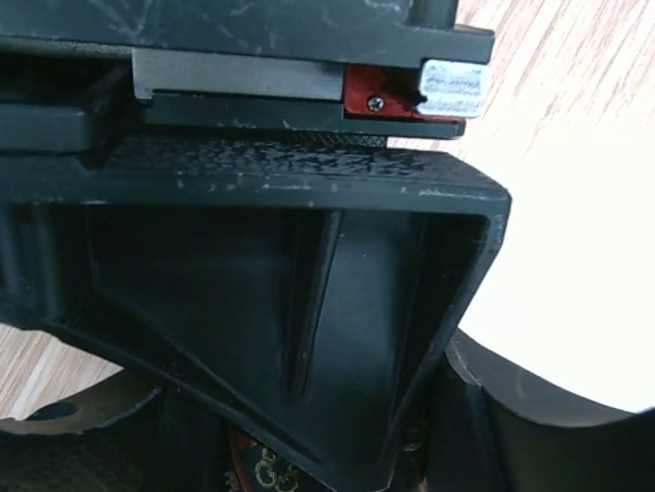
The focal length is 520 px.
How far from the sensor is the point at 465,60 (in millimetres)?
68

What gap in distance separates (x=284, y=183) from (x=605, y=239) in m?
0.137

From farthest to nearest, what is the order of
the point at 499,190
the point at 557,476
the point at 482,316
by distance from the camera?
the point at 482,316 > the point at 499,190 > the point at 557,476

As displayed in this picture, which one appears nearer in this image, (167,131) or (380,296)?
(167,131)

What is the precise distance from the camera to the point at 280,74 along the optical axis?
70 mm

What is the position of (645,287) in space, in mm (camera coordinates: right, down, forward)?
(103, 13, 166)

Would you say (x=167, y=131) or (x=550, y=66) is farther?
(x=550, y=66)

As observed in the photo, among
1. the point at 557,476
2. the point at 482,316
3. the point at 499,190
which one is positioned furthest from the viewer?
the point at 482,316

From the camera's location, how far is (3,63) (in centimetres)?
6.7

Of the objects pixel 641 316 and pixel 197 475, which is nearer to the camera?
pixel 197 475

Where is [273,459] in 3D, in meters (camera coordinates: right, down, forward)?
(-0.012, 0.047, 0.115)

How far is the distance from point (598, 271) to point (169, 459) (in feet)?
0.470

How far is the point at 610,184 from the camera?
165 mm

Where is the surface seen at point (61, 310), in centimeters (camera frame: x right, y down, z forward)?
(-3.7, 0.9, 7.2)

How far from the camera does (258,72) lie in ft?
0.226

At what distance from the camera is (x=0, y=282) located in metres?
0.068

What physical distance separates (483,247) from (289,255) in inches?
1.23

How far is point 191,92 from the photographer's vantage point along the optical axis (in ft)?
0.224

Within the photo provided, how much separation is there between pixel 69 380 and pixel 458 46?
0.144 metres

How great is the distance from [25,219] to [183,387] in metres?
0.036

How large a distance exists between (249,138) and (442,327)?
0.045 metres

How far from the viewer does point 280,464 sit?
11.5cm

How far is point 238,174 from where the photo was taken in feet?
0.211
